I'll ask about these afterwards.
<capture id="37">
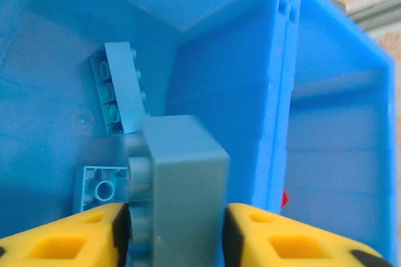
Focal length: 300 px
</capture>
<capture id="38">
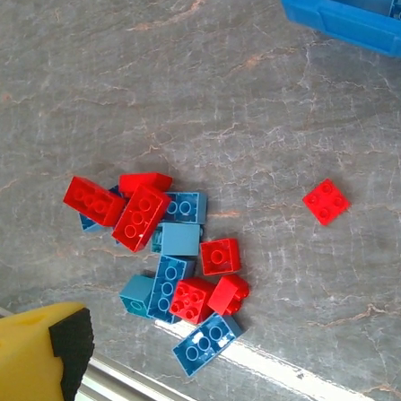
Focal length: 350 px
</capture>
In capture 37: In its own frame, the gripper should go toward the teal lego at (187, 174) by zero centimetres to the right and two centimetres up.
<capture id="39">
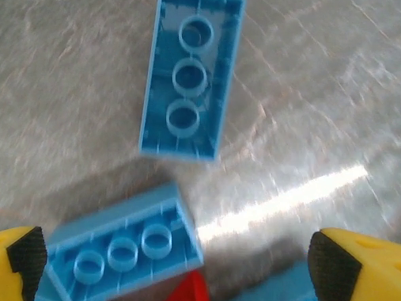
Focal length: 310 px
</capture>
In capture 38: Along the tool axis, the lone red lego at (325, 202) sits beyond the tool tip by twenty-one centimetres.
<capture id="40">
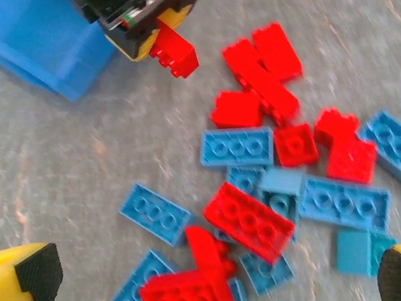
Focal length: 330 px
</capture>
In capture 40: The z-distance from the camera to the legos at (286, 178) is twenty-seven centimetres.
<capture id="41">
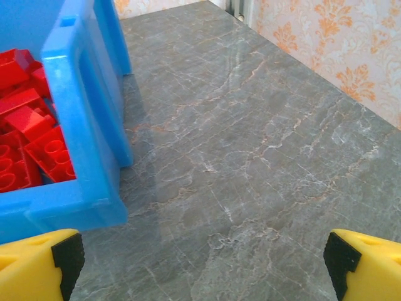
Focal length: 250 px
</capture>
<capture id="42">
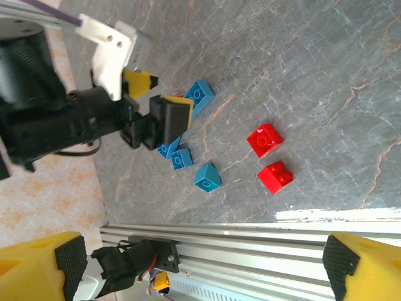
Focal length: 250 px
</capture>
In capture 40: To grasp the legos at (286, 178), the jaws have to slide right.
